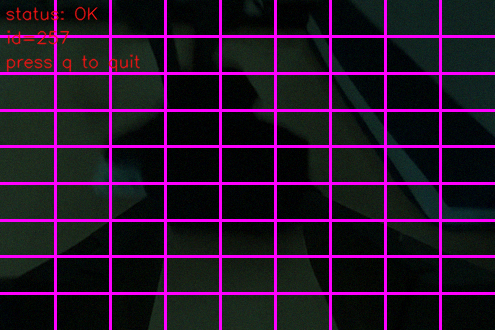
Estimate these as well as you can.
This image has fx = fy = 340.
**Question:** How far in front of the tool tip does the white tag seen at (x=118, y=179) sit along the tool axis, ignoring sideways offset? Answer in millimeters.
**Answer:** About 148 mm along the axis.

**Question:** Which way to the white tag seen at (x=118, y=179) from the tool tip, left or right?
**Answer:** Left, no doubt.

